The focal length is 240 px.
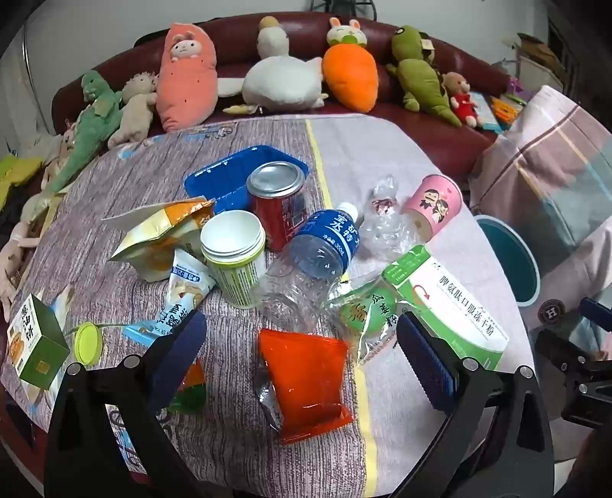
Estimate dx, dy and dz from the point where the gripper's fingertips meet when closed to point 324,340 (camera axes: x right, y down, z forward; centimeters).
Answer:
(2.2, 4.3, 5.7)

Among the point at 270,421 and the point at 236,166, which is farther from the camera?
the point at 236,166

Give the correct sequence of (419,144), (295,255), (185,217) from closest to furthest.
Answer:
1. (185,217)
2. (295,255)
3. (419,144)

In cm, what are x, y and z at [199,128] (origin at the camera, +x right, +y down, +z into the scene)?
(-26.0, -31.2, 51.2)

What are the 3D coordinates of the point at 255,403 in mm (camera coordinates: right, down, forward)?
(-39, 135, 170)

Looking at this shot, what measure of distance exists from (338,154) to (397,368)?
0.374m

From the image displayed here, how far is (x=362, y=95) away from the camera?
2.527ft

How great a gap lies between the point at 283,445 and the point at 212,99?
99.3cm

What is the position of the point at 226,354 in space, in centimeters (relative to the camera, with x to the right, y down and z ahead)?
(-7.0, 10.0, 20.0)

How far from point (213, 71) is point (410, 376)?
1094 millimetres

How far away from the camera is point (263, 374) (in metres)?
0.173

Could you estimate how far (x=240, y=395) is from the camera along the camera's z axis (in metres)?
0.173

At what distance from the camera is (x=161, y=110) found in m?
0.656

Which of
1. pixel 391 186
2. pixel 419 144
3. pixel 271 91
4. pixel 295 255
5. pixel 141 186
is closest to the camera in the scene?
pixel 295 255

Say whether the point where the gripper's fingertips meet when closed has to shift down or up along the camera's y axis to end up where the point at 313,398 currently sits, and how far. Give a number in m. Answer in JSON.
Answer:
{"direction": "down", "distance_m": 0.075}

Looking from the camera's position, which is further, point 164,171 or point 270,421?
point 164,171

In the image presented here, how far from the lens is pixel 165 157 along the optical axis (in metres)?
0.441

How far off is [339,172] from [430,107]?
30.19 inches

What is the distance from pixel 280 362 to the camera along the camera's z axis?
16.5 cm

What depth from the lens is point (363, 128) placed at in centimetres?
49.8

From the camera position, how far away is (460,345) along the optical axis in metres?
0.169

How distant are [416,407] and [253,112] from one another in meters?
0.807

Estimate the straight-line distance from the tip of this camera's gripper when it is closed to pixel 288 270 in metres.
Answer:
0.082

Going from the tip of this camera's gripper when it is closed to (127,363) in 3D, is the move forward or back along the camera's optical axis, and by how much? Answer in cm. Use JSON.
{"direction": "back", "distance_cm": 7.2}

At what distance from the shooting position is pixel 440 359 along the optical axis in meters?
0.066

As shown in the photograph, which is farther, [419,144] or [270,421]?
[419,144]

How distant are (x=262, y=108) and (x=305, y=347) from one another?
0.702 m
